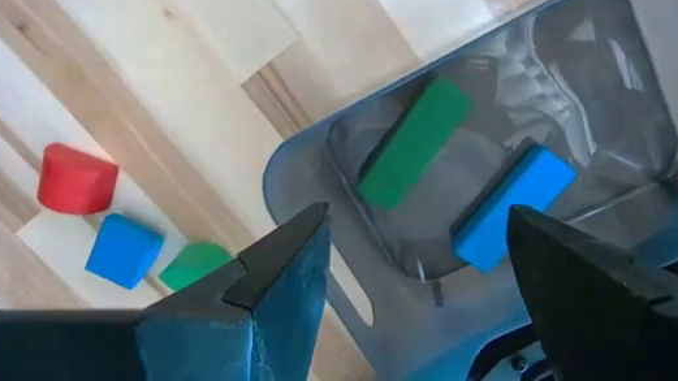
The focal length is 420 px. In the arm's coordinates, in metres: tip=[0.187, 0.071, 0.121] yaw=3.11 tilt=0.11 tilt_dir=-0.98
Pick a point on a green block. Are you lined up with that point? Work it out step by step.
Green block: at (432, 118)
Where the gripper would land: (416, 128)
Gap right in the image ≈ 0.008 m
Gap up in the image ≈ 0.004 m
Image right, in the arm's axes = (cos(yaw), sin(yaw)) = (cos(3.11), sin(3.11)) = (-1.000, 0.032)
Image up, in the arm's axes = (-sin(yaw), cos(yaw)) = (-0.032, -1.000)
Move = gap right × image right + gap up × image up = 0.008 × (-1.000, 0.032) + 0.004 × (-0.032, -1.000) = (-0.008, -0.004) m
Goal = tip + move = (0.187, 0.071) + (-0.008, -0.004) = (0.179, 0.067) m
Length of the move = √((-0.008)² + (-0.004)²) = 0.009 m
Lined up (within 0.02 m)? 0.009 < 0.02, so yes
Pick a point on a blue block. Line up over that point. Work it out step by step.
Blue block: at (539, 178)
Where the gripper would land: (416, 128)
Gap right in the image ≈ 0.066 m
Gap up in the image ≈ -0.027 m
Image right, in the arm's axes = (cos(yaw), sin(yaw)) = (cos(3.11), sin(3.11)) = (-1.000, 0.032)
Image up, in the arm's axes = (-sin(yaw), cos(yaw)) = (-0.032, -1.000)
Move = gap right × image right + gap up × image up = 0.066 × (-1.000, 0.032) + (-0.027) × (-0.032, -1.000) = (-0.065, 0.029) m
Goal = tip + move = (0.187, 0.071) + (-0.065, 0.029) = (0.122, 0.100) m
Length of the move = √((-0.065)² + 0.029²) = 0.071 m
Lined up already (within 0.02 m)? 0.071 ≥ 0.02, so no
